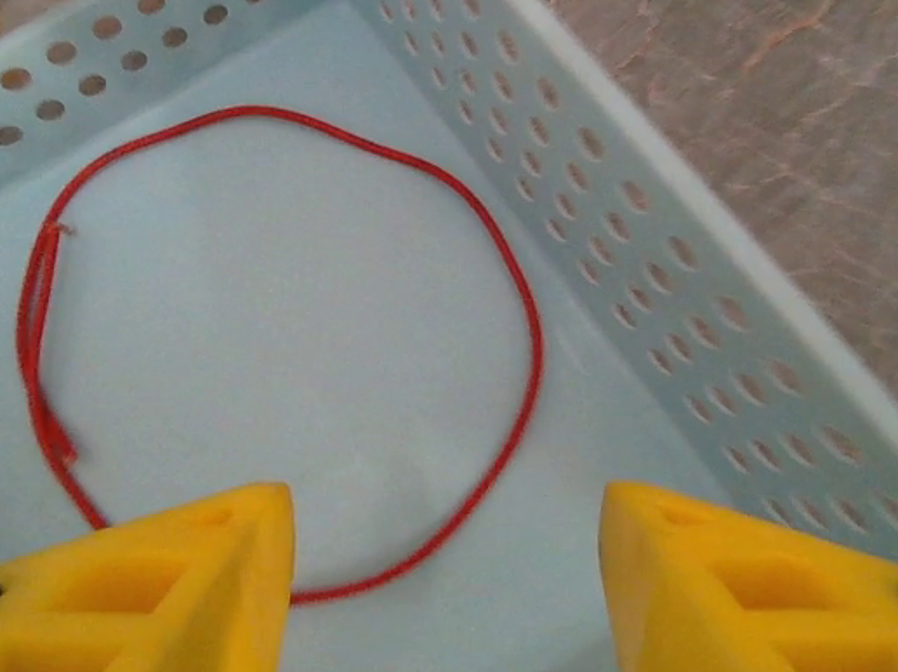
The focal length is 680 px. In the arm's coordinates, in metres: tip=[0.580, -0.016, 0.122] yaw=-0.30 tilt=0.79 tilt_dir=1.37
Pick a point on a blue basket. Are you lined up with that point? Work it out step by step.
Blue basket: pixel (283, 308)
Going straight down, the gripper lands at: (483, 504)
Gap right in the image ≈ -0.059 m
Gap up in the image ≈ 0.055 m
Image right, in the arm's axes = (cos(yaw), sin(yaw)) = (cos(-0.30), sin(-0.30)) = (0.955, -0.296)
Image up, in the arm's axes = (-sin(yaw), cos(yaw)) = (0.296, 0.955)
Move = gap right × image right + gap up × image up = -0.059 × (0.955, -0.296) + 0.055 × (0.296, 0.955) = (-0.040, 0.070) m
Goal = tip + move = (0.580, -0.016) + (-0.040, 0.070) = (0.540, 0.054) m
Length of the move = √((-0.040)² + 0.070²) = 0.081 m
Lined up (within 0.02 m)? 0.081 ≥ 0.02, so no
